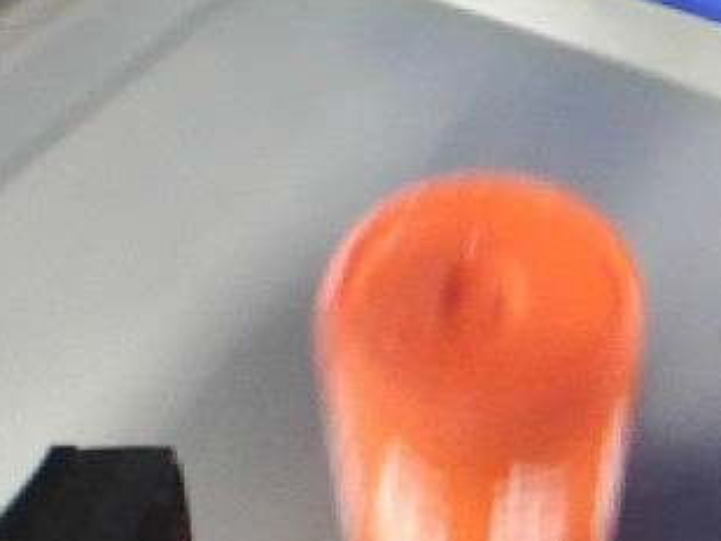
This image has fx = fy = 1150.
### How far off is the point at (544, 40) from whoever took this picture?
The point at (544, 40) sits about 31.7 cm away.

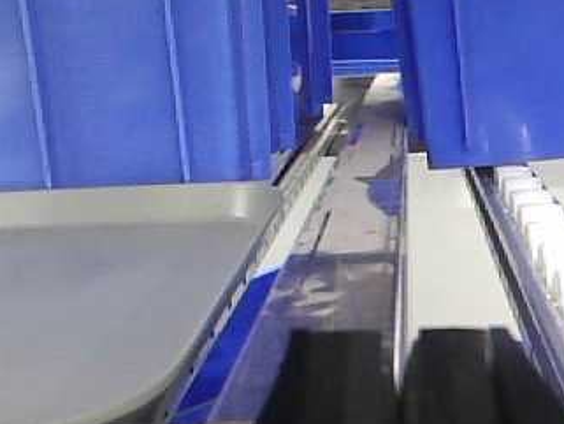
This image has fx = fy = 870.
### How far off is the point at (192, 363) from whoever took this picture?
The point at (192, 363) sits about 28.0 cm away.

